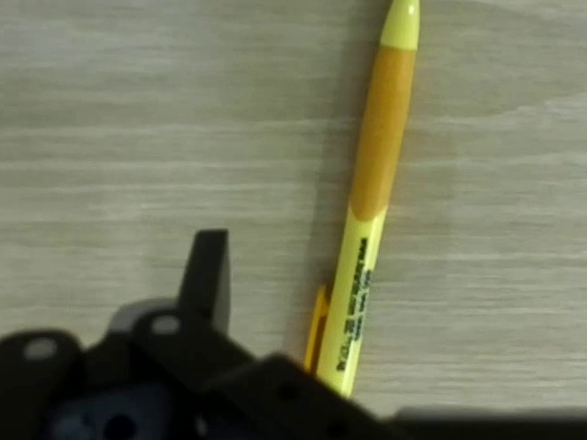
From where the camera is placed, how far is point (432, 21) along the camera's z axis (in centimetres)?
16.9

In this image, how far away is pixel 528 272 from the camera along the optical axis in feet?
0.644

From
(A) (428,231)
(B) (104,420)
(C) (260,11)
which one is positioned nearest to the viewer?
(B) (104,420)

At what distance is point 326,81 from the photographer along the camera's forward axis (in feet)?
0.570

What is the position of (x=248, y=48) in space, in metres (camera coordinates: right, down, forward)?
(-0.011, -0.042, 0.170)

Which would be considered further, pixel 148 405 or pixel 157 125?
pixel 157 125

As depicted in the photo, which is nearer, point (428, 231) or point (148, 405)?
point (148, 405)

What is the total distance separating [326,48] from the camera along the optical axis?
0.171 meters

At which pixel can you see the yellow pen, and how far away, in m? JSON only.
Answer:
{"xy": [381, 136], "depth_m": 0.172}

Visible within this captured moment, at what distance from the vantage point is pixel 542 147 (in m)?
0.182

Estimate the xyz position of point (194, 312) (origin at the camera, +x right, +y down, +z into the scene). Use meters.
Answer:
(-0.017, 0.016, 0.123)

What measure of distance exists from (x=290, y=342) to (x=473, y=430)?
10.9 centimetres

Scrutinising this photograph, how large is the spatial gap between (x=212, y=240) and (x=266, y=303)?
0.173 ft

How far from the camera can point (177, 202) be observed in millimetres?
185

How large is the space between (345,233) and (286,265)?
0.020 m

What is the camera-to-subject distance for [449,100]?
0.580ft

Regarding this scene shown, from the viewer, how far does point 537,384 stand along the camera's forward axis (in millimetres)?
210

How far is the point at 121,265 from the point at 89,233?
0.041ft
